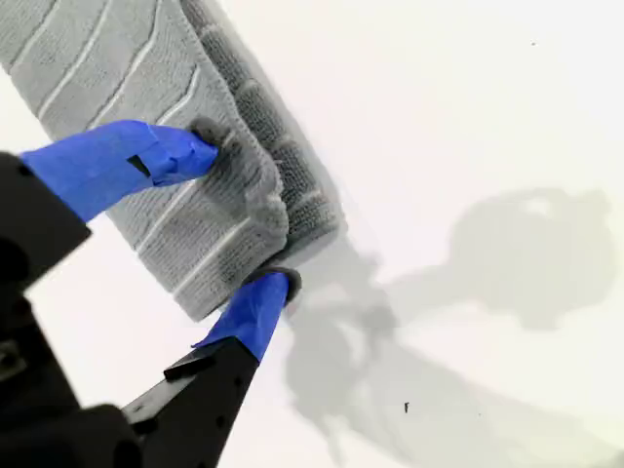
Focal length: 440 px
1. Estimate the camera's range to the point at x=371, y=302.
17.6 cm
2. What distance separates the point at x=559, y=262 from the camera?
14.8 cm
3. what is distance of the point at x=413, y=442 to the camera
17.7 cm
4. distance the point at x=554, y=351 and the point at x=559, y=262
3.1 cm
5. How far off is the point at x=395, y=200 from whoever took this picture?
16.6 cm
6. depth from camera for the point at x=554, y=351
15.2 cm
